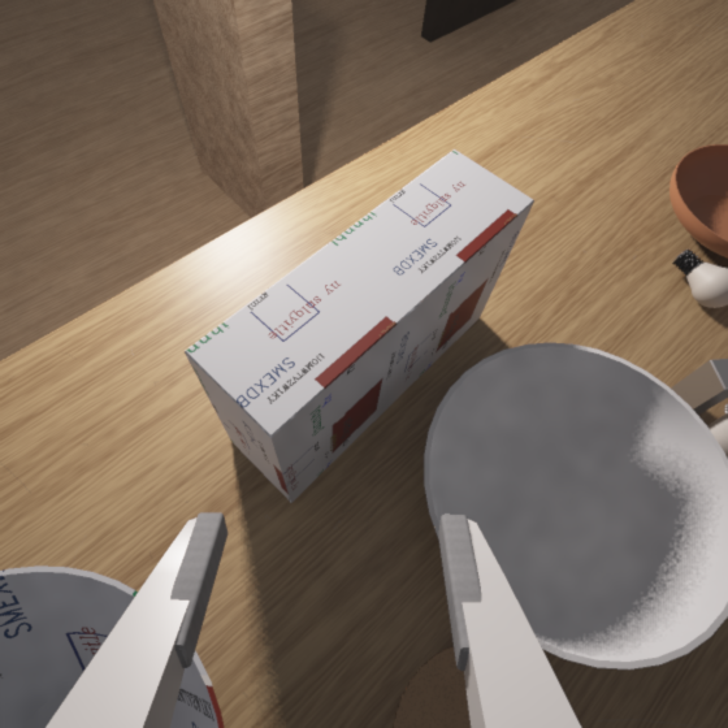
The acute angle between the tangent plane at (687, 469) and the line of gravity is 31°.
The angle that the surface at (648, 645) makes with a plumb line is 21°.
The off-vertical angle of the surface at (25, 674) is 27°.
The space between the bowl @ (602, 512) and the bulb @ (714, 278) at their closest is 0.131 m.
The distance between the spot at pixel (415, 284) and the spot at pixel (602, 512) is 0.196 m.
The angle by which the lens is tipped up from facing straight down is 28°.
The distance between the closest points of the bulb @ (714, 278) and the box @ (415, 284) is 0.170 m.
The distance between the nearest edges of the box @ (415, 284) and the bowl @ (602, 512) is 0.029 m.
